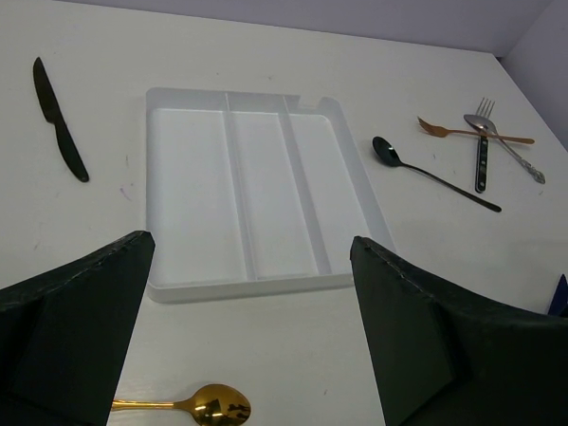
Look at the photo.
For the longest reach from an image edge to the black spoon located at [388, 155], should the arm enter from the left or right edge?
left
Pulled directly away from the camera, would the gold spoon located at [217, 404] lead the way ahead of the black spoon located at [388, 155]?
no
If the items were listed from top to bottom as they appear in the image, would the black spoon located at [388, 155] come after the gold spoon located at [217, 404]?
no
